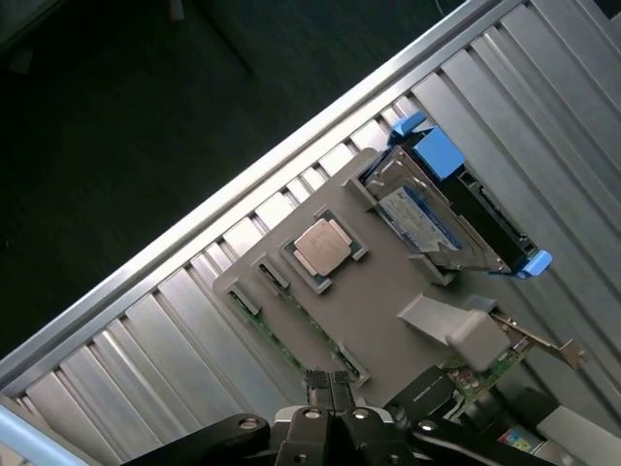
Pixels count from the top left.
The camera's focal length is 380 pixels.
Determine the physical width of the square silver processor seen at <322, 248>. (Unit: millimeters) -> 50
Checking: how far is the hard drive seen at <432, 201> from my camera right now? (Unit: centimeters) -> 23.9
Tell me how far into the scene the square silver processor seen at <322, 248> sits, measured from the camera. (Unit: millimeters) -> 354
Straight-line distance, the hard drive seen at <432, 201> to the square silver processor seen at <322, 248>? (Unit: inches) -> 5.3
